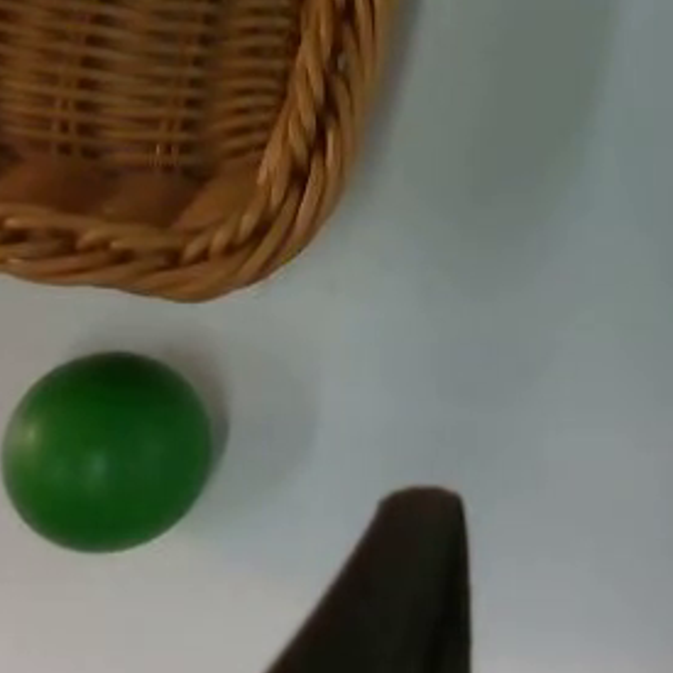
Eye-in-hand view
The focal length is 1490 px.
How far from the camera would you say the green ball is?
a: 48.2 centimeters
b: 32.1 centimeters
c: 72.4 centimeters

b: 32.1 centimeters

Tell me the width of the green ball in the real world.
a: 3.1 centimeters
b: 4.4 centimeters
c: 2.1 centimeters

b: 4.4 centimeters

